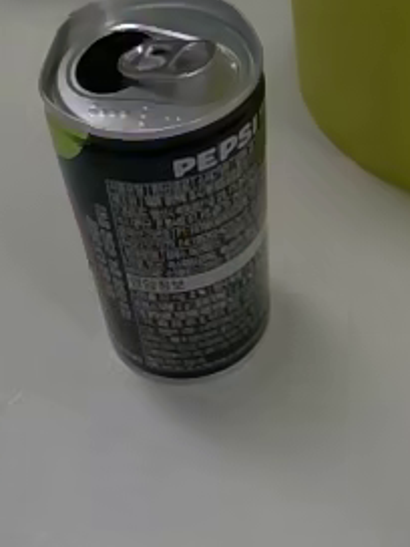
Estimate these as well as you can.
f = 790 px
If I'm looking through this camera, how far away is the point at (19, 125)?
31.5cm

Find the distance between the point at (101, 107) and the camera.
16.8cm

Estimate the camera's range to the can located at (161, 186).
17.1cm

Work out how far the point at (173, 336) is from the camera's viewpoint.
22.0cm

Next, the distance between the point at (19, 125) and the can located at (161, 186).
16.3cm

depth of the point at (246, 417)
23.3cm

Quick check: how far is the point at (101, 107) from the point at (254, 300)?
8.2cm

